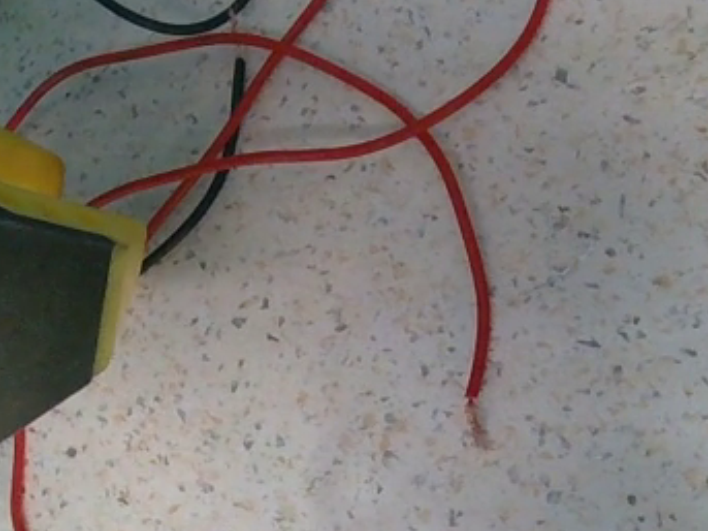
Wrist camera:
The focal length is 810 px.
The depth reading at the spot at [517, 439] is 200 mm.
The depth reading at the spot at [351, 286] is 221 mm.
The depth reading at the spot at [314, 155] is 229 mm.
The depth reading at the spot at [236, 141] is 240 mm.
